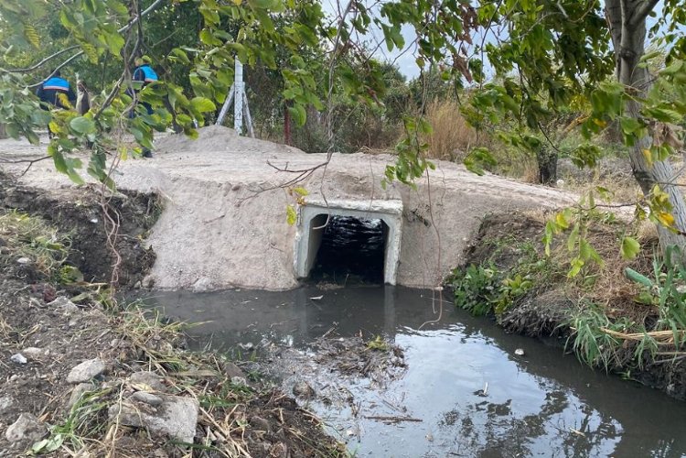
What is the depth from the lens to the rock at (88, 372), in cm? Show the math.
Edge pixels: (66, 381), (104, 361)
Physical span parallel to the image plane: about 23.6 cm
Span in the image = sqrt((104 - 66)^2 + (381 - 361)^2) = 43 px
Focal length: about 560 px
Distance from the camera = focal length * physical span / span in the image = 560 * 23.6 / 43 = 307.3 cm
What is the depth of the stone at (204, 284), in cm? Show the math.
Edge pixels: (192, 285), (212, 285)
Physical span parallel to the image plane: about 24.6 cm
Span in the image = 212 - 192 = 20 px
Distance from the camera = focal length * physical span / span in the image = 560 * 24.6 / 20 = 688.8 cm
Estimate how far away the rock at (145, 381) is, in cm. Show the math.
Edge pixels: (128, 379), (165, 385)
Physical span parallel to the image plane: about 21.0 cm
Span in the image = sqrt((165 - 128)^2 + (385 - 379)^2) = 37 px
Distance from the camera = focal length * physical span / span in the image = 560 * 21.0 / 37 = 317.8 cm
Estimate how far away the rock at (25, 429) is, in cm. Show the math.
Edge pixels: (5, 431), (47, 431)
Physical span parallel to the image plane: about 19.2 cm
Span in the image = 47 - 5 = 42 px
Distance from the camera = focal length * physical span / span in the image = 560 * 19.2 / 42 = 256.0 cm
